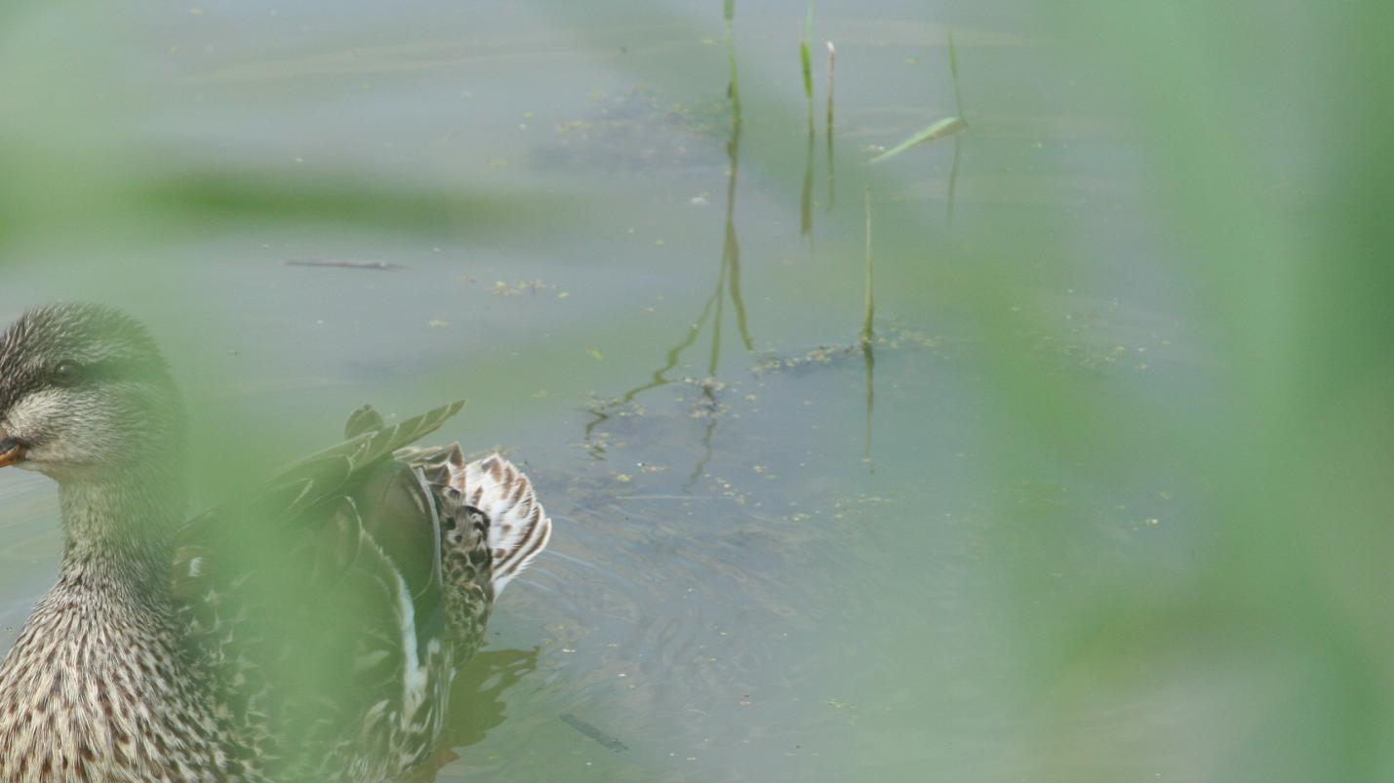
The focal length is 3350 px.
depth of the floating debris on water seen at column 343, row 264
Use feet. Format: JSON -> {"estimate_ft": 4.5}
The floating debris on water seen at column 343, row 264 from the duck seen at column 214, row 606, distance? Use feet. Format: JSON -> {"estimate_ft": 1.1}
